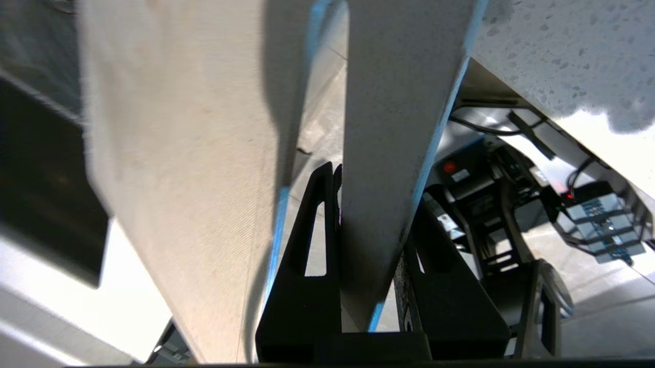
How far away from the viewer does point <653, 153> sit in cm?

16.6 centimeters

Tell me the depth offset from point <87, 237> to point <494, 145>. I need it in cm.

26.4 centimeters

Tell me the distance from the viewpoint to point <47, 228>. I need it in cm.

46.5 centimeters

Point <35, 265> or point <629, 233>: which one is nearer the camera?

point <35, 265>

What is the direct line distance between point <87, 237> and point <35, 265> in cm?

6.7 centimeters

